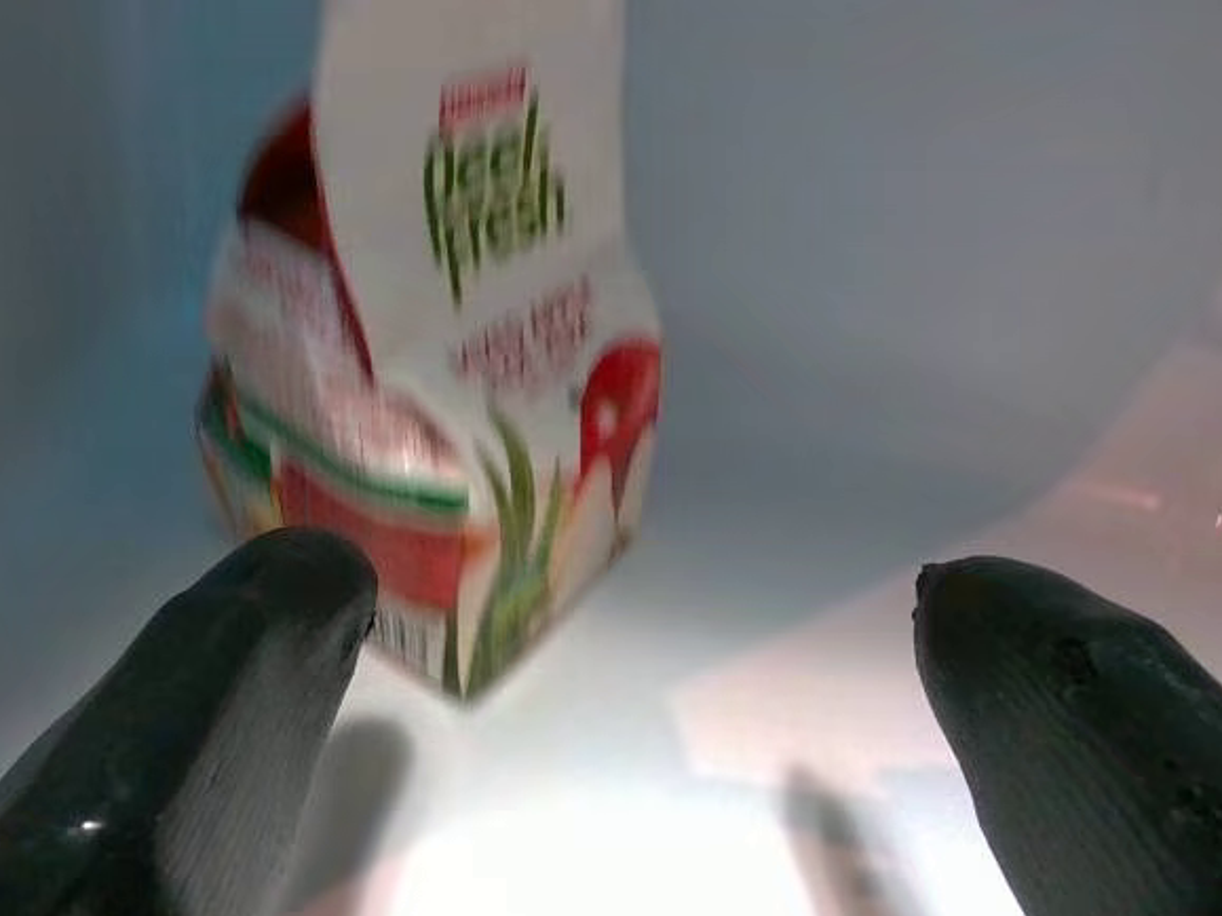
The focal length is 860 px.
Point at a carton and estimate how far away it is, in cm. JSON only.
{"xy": [435, 425], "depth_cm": 12.3}
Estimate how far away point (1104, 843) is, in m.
0.068
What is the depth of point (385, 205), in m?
0.111
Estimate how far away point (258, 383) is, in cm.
12.8
